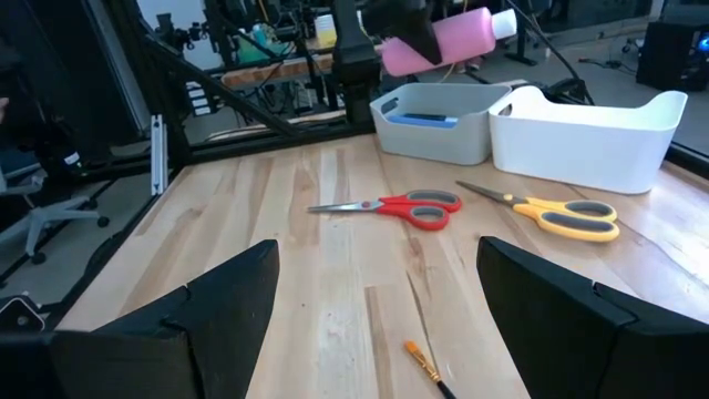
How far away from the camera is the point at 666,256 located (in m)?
0.319

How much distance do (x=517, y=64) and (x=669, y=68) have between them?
1527 mm

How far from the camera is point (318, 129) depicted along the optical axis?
703 millimetres

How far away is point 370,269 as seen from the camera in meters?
0.368

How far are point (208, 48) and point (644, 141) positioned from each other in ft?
7.595

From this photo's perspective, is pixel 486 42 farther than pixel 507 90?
No

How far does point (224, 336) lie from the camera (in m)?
0.069

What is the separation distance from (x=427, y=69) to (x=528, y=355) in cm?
43.3

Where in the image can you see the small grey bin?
[432,120]

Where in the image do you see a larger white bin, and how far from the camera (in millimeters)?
(587,133), 395 millimeters

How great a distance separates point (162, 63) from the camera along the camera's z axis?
63.5 cm

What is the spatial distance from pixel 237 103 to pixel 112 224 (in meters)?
2.337

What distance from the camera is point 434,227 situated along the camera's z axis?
40.5cm

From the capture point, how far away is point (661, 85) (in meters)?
2.819

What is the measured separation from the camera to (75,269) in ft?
6.696

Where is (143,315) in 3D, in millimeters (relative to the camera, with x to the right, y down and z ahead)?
(-36, 20, 61)

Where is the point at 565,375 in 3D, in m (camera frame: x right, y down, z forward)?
(0.043, 0.036, 0.072)

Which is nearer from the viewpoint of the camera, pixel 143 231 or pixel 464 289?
pixel 464 289

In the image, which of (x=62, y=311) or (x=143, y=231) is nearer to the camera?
(x=62, y=311)
